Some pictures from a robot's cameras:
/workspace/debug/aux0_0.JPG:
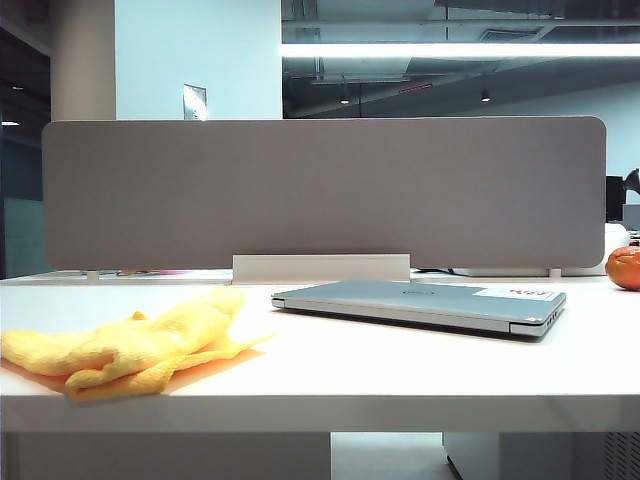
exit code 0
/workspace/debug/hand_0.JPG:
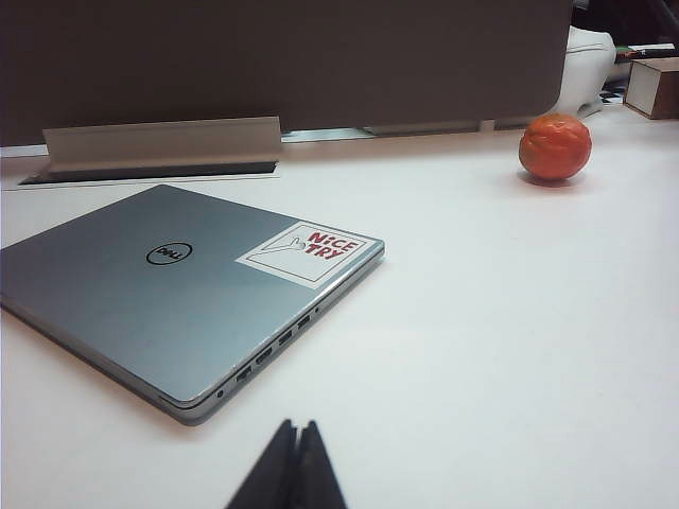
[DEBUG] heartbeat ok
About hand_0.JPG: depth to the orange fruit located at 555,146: 53 centimeters
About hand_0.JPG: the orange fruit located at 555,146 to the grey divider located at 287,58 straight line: 39 centimeters
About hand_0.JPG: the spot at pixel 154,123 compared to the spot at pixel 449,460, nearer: the spot at pixel 449,460
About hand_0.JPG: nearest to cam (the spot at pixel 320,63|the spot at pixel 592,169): the spot at pixel 592,169
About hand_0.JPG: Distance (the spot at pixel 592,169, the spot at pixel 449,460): 47 centimeters
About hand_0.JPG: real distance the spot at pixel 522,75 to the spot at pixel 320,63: 29 centimeters
